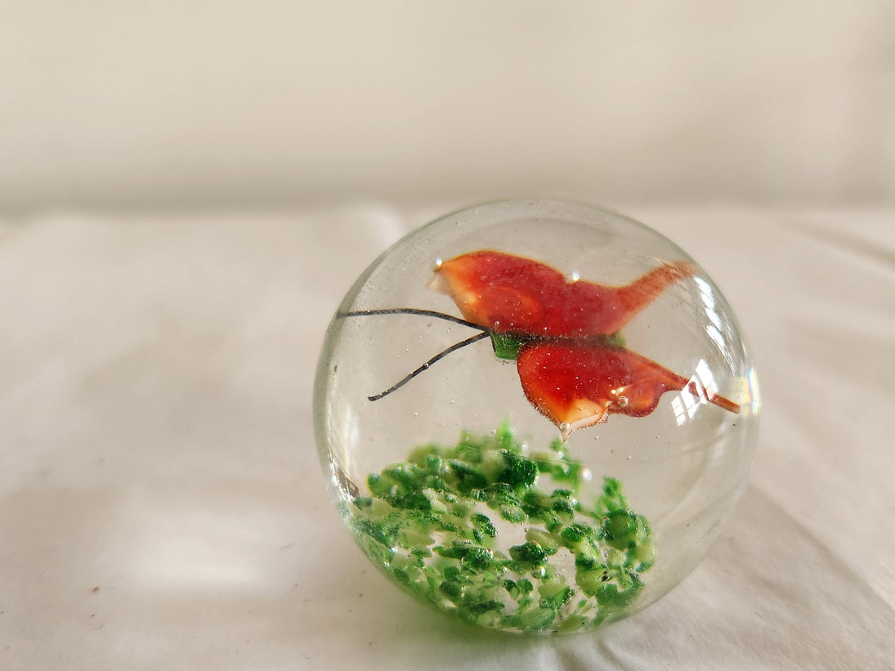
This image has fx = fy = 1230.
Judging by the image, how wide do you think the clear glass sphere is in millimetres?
roughly 58 millimeters
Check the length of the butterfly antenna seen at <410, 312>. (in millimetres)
roughly 20 millimeters
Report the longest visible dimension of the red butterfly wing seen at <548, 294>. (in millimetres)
roughly 34 millimeters
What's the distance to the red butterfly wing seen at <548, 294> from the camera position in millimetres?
roughly 159 millimeters
